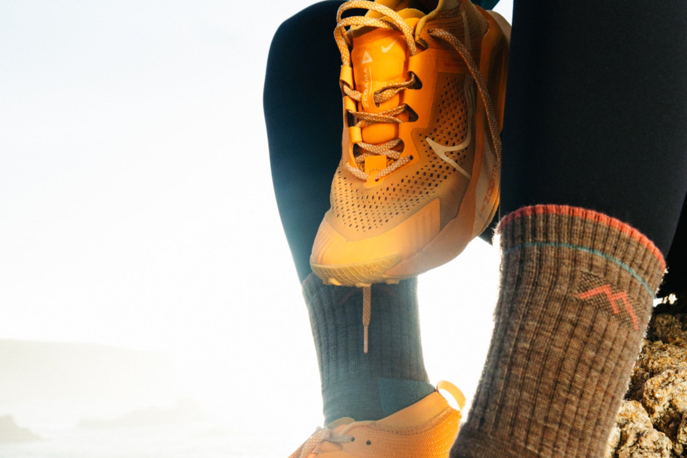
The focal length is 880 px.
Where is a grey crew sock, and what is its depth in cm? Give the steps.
Position in the image: (382, 358)
Opposite edges: (350, 287), (384, 417)
Size in pixels = sqrt((384 - 350)**2 + (417 - 287)**2) = 134 px
True size ~ 9.0 cm
Distance from the camera = focal length * true size / size in pixels = 880 * 9.0 / 134 = 59.1 cm
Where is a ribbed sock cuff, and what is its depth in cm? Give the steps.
Position in the image: (584, 238)
Opposite edges: (505, 217), (664, 261)
Size in pixels = sqrt((664 - 505)**2 + (261 - 217)**2) = 165 px
True size ~ 7.7 cm
Distance from the camera = focal length * true size / size in pixels = 880 * 7.7 / 165 = 41.1 cm
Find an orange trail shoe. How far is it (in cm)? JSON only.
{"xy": [415, 135], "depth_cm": 54.7}
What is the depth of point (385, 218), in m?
0.529
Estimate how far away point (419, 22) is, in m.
0.538
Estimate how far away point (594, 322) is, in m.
0.410
